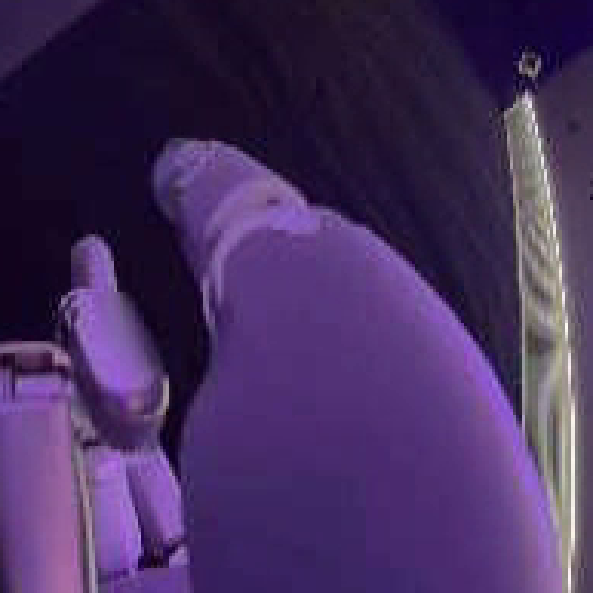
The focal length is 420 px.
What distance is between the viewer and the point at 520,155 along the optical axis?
2521 mm

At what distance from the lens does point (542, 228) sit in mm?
2187

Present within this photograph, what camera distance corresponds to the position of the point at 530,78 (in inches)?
101.00

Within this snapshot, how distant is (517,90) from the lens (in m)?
2.667

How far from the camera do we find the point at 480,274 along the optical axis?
1.694 metres

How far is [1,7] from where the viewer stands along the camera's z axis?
199 millimetres

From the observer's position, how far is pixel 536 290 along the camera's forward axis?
206.8 centimetres

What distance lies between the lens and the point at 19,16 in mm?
225

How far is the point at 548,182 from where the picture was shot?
2.258 meters
